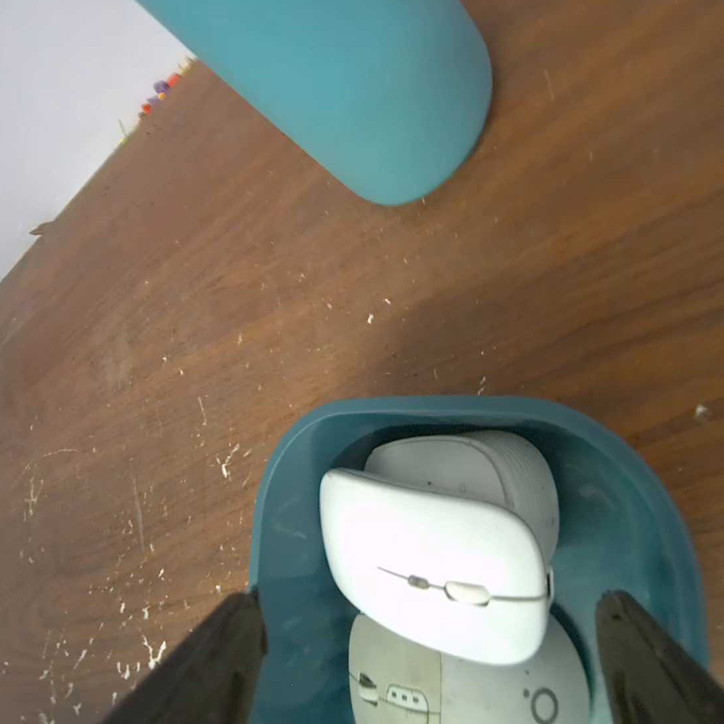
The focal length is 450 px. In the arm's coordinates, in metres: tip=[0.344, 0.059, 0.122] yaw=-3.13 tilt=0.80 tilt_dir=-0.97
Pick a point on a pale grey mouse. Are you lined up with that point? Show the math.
Pale grey mouse: pixel (471, 705)
Where the gripper would land, going straight down: (510, 566)
Gap right in the image ≈ -0.023 m
Gap up in the image ≈ -0.051 m
Image right, in the arm's axes = (cos(yaw), sin(yaw)) = (cos(-3.13), sin(-3.13)) = (-1.000, -0.012)
Image up, in the arm's axes = (-sin(yaw), cos(yaw)) = (0.012, -1.000)
Move = gap right × image right + gap up × image up = -0.023 × (-1.000, -0.012) + (-0.051) × (0.012, -1.000) = (0.022, 0.051) m
New position = tip + move = (0.344, 0.059) + (0.022, 0.051) = (0.366, 0.110) m
Distance to move = √(0.022² + 0.051²) = 0.056 m
Lined up (within 0.02 m)? 0.056 ≥ 0.02, so no
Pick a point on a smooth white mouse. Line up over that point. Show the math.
Smooth white mouse: pixel (437, 566)
Where the gripper would land, going straight down: (510, 566)
Gap right in the image ≈ -0.026 m
Gap up in the image ≈ -0.003 m
Image right, in the arm's axes = (cos(yaw), sin(yaw)) = (cos(-3.13), sin(-3.13)) = (-1.000, -0.012)
Image up, in the arm's axes = (-sin(yaw), cos(yaw)) = (0.012, -1.000)
Move = gap right × image right + gap up × image up = -0.026 × (-1.000, -0.012) + (-0.003) × (0.012, -1.000) = (0.026, 0.003) m
New position = tip + move = (0.344, 0.059) + (0.026, 0.003) = (0.370, 0.062) m
Distance to move = √(0.026² + 0.003²) = 0.026 m
Lined up to begin with (within 0.02 m)? 0.026 ≥ 0.02, so no
